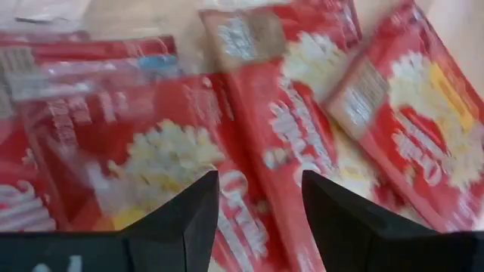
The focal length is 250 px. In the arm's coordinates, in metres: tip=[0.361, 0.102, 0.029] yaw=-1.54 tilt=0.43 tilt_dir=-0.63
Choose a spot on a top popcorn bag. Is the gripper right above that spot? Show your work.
Top popcorn bag: at (404, 104)
Going straight down, the gripper lands at: (250, 172)
Offset right in the image ≈ 0.107 m
Offset up in the image ≈ 0.040 m
Image right, in the arm's axes = (cos(yaw), sin(yaw)) = (cos(-1.54), sin(-1.54)) = (0.031, -1.000)
Image up, in the arm's axes = (-sin(yaw), cos(yaw)) = (1.000, 0.031)
Move = offset right × image right + offset up × image up = 0.107 × (0.031, -1.000) + 0.040 × (1.000, 0.031) = (0.043, -0.106) m
Goal = tip + move = (0.361, 0.102) + (0.043, -0.106) = (0.404, -0.004) m
Distance to move = √(0.043² + (-0.106)²) = 0.114 m
Lined up (within 0.02 m)? 0.114 ≥ 0.02, so no
